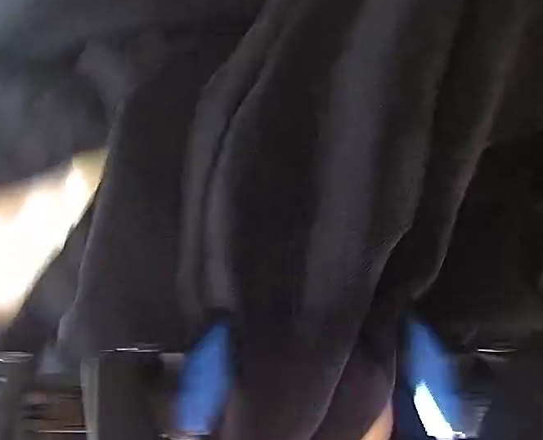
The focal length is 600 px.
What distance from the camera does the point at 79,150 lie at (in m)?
0.227

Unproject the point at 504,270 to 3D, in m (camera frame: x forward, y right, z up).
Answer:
(0.210, 0.084, -0.019)

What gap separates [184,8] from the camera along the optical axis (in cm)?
23.3

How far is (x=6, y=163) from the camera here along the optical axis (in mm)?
242

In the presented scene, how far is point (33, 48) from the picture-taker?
24.5 cm

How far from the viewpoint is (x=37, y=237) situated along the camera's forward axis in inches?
9.74

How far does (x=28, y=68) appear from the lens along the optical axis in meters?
0.242

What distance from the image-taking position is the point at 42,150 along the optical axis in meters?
0.233

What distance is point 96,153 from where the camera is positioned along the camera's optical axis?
22.3 centimetres

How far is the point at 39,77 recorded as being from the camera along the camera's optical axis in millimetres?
238
